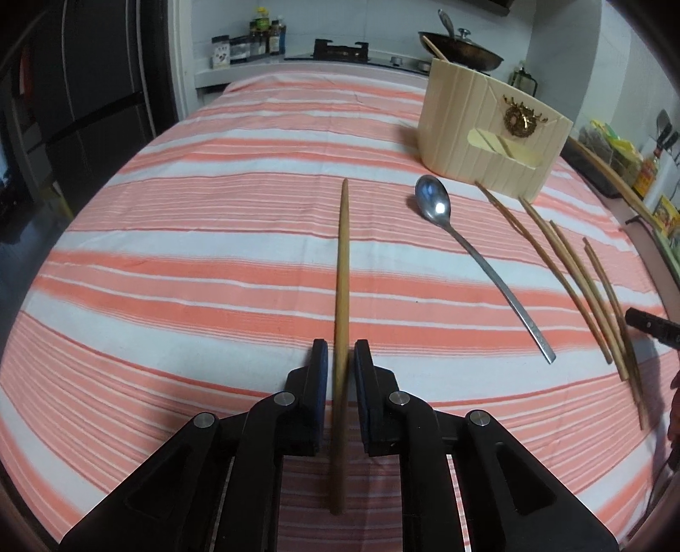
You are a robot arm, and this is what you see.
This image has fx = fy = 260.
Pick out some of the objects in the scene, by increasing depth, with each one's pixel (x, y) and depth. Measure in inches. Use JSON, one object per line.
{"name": "silver metal spoon", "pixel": [433, 200], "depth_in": 7.5}
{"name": "beige wooden utensil holder", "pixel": [463, 135], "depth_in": 8.2}

